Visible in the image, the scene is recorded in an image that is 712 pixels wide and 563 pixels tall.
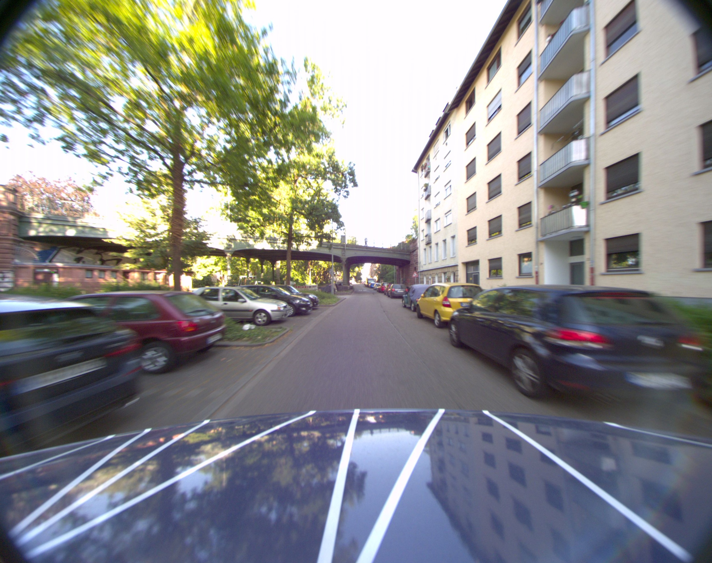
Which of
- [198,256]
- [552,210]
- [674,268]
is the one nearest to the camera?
[674,268]

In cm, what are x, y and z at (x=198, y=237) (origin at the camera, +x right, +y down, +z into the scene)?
(-932, -274, 1467)

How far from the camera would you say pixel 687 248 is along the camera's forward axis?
23.7ft

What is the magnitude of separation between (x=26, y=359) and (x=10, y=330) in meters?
0.29

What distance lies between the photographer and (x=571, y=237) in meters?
10.8

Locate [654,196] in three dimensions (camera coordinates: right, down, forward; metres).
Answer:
(9.52, -2.80, 8.02)

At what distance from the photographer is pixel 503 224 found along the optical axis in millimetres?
15942

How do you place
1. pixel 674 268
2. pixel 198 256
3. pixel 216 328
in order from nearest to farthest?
pixel 216 328 < pixel 674 268 < pixel 198 256

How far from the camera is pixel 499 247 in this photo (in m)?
16.3

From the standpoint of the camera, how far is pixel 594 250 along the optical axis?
9874 millimetres

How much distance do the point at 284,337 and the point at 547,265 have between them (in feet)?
42.6

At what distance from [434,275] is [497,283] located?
12159 millimetres

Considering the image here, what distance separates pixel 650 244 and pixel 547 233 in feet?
13.6

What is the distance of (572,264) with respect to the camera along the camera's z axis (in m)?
12.4

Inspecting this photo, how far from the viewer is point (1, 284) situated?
52.7ft

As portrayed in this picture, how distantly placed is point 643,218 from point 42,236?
109 feet

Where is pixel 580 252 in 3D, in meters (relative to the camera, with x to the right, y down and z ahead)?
(11.13, -1.57, 12.45)

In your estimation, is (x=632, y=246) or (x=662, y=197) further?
(x=632, y=246)

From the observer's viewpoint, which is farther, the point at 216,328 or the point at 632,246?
the point at 632,246

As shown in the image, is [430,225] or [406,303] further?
[430,225]

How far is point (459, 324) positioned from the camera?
5.43 m

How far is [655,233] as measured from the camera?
8.00 m

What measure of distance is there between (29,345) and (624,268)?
51.7 ft
